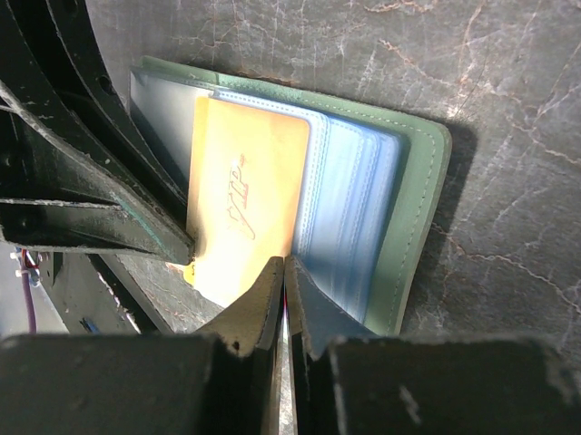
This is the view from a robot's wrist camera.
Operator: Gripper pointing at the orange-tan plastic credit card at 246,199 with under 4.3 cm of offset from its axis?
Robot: Yes
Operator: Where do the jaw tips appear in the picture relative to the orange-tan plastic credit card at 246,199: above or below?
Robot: Below
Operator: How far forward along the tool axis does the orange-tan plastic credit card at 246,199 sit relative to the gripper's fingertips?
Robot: Roughly 0.8 in
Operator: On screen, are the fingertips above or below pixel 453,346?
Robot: Above
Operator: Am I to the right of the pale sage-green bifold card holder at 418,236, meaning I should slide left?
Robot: No
